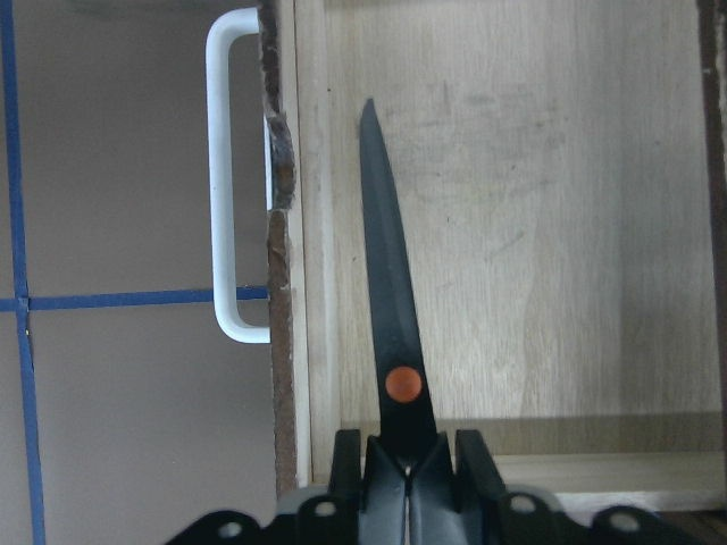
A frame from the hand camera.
<question>Depth to the white bar handle @ (228, 227), please. I need it in cm. A rough figure will do.</question>
<answer>26</answer>
<question>What distance separates the blade @ (385, 285) from the camera in cm? A rough figure will do.</question>
<answer>16</answer>
<question>ok so the spot at pixel (517, 366) and the spot at pixel (70, 144), which one is further away from the camera in this shot</question>
<answer>spot at pixel (70, 144)</answer>
<question>Depth of the spot at pixel (15, 338) from the viewer in cm? A rough figure will do.</question>
<answer>40</answer>
<question>Compute the depth of the spot at pixel (654, 434) in camera coordinates. I need it in cm. A rough figure will do.</question>
<answer>29</answer>
<question>Along the viewing direction, how far away is the spot at pixel (448, 59) in cm? A rough figure will do.</question>
<answer>29</answer>
<question>Tell me the distance between the camera and the spot at pixel (531, 216). I need it in cm. A rough figure will do.</question>
<answer>29</answer>
<question>Give me the depth of the spot at pixel (516, 388). I need it in cm. A rough figure will do.</question>
<answer>29</answer>
